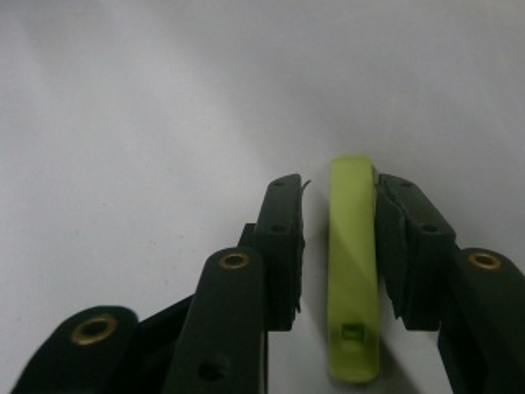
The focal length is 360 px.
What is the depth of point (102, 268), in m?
0.12
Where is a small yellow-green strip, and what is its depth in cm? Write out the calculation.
Position in the image: (353, 263)
Endpoints: (328, 269), (376, 269)
Apparent span = 376 - 328 = 48 px
Physical span ≈ 1.2 cm
Depth = focal length * physical span / apparent span = 360 * 1.2 / 48 = 9.0 cm
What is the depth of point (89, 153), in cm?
13.9
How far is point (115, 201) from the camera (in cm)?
12.8
